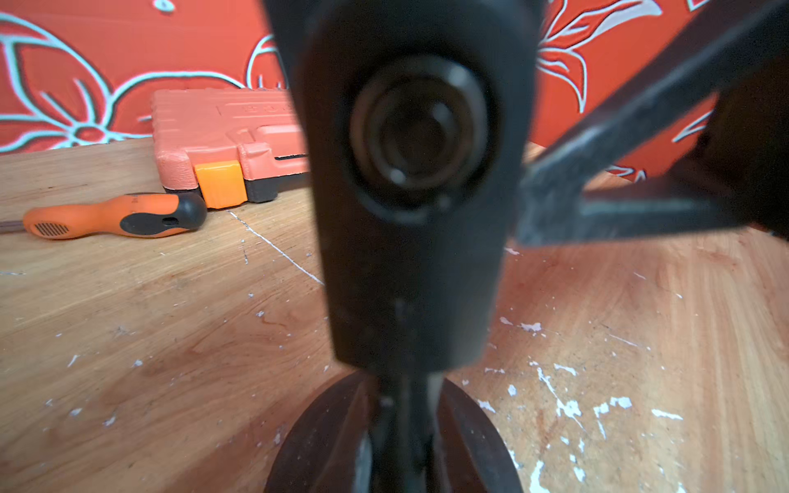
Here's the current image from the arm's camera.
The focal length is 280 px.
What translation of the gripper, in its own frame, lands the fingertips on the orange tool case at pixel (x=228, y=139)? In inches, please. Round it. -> Shift 6 in left, 2 in up and 8 in forward.
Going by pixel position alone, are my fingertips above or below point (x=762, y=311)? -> The fingertips appear below point (x=762, y=311) in the picture.
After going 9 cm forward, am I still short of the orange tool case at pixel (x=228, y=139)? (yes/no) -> yes
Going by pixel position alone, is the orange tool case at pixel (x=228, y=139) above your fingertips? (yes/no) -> Yes.
